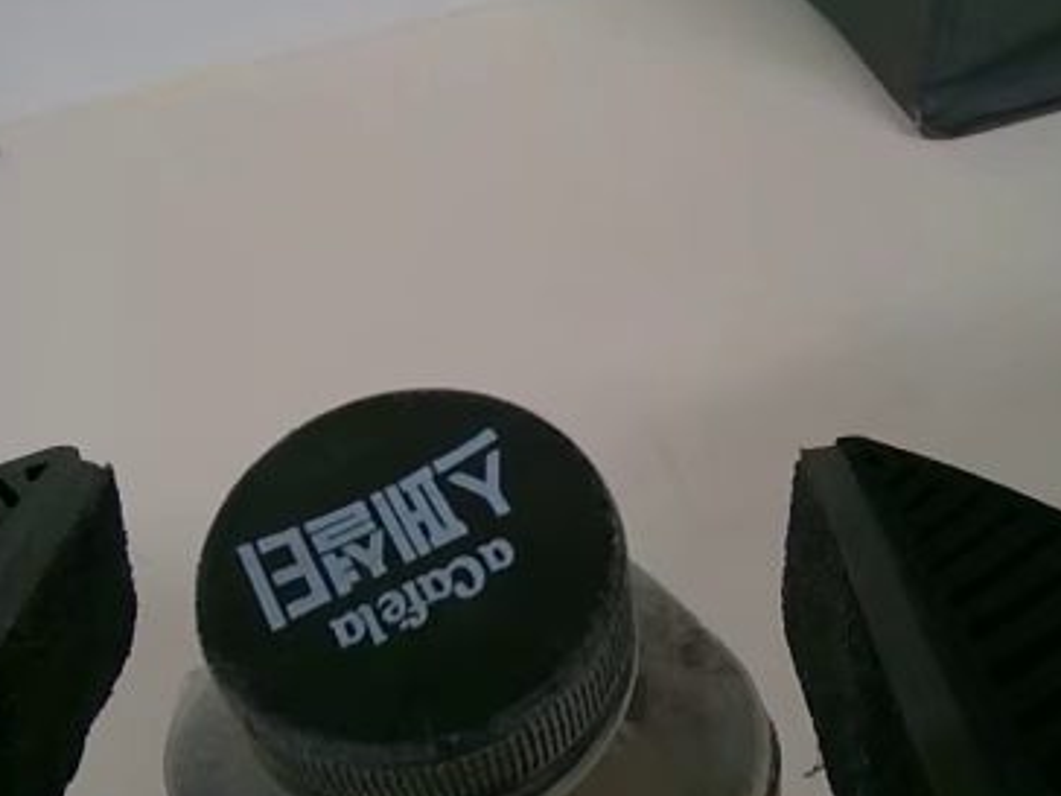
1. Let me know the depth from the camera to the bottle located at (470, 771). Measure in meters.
0.094
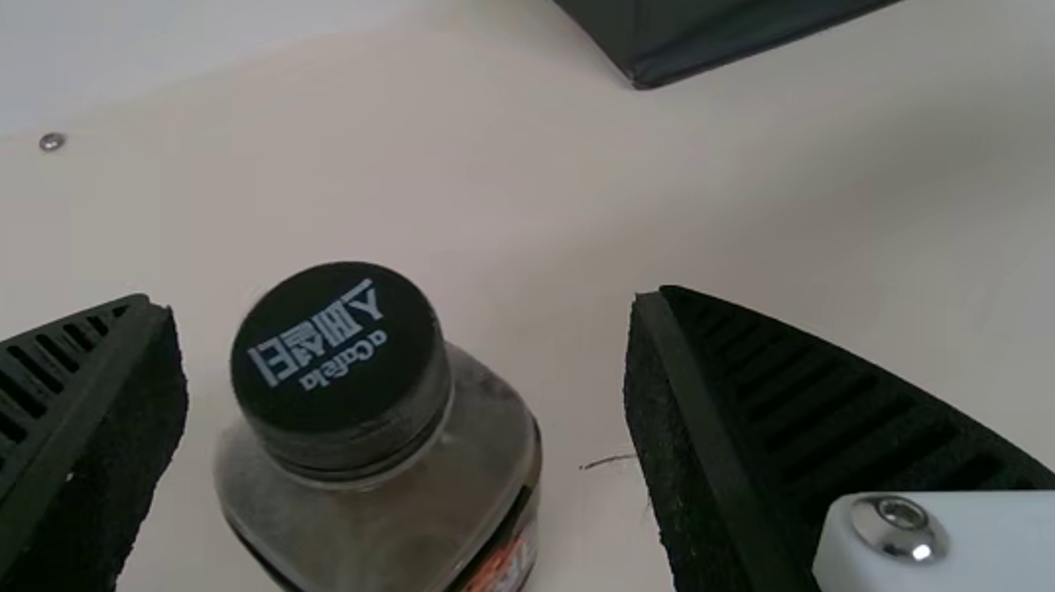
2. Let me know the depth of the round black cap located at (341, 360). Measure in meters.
0.136
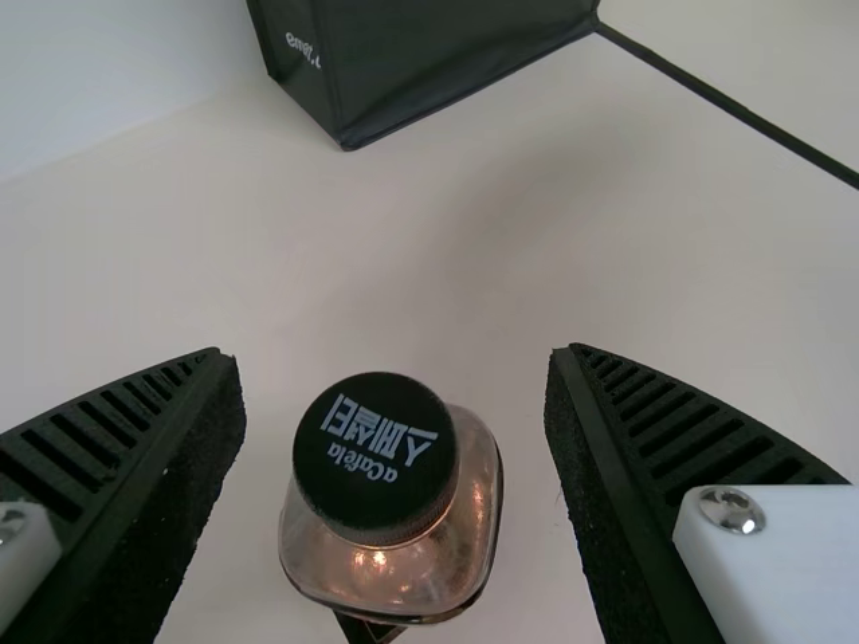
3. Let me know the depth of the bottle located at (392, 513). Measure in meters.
0.111
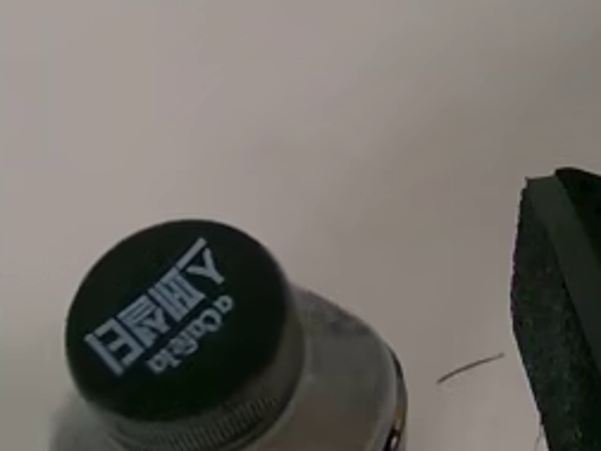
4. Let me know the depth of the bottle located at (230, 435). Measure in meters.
0.152
